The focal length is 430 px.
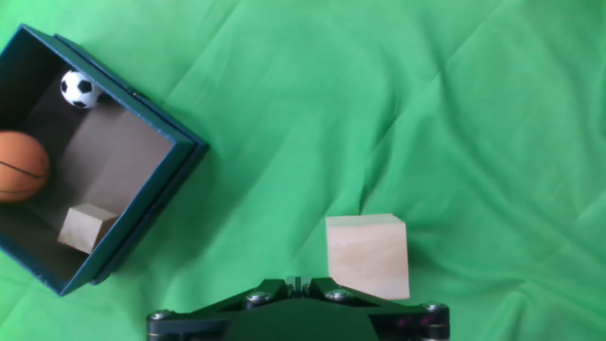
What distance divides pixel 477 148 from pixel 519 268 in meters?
0.114

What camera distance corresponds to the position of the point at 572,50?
381 mm

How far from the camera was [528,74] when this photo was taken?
0.382m

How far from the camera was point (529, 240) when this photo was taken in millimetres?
384

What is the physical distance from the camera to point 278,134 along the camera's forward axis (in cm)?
38.8

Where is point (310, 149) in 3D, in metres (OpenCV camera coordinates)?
(0.004, -0.016, 0.388)

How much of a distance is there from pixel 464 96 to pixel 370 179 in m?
0.112

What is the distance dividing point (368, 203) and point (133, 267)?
0.729ft

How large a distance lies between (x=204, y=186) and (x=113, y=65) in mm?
137

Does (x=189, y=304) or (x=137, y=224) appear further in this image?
(x=189, y=304)

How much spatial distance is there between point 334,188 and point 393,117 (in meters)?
0.082

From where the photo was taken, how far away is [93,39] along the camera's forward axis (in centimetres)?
38.9

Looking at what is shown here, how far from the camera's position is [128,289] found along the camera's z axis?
1.289 feet

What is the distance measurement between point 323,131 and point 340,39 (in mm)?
84

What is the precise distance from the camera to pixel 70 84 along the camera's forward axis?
351 millimetres

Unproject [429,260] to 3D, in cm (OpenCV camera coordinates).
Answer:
(11.1, 8.4, 38.6)

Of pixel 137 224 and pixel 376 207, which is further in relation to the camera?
pixel 376 207

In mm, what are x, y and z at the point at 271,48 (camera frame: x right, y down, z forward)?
(-31, -106, 387)

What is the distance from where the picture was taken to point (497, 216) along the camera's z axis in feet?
1.261

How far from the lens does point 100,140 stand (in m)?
0.386
